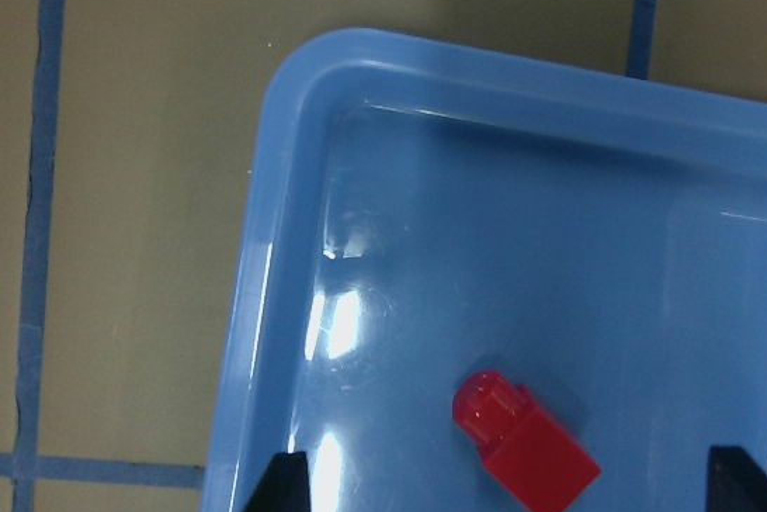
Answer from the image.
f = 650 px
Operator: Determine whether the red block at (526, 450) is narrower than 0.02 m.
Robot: no
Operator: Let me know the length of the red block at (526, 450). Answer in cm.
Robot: around 6.1 cm
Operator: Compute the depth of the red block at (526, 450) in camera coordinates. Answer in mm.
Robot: 252 mm.
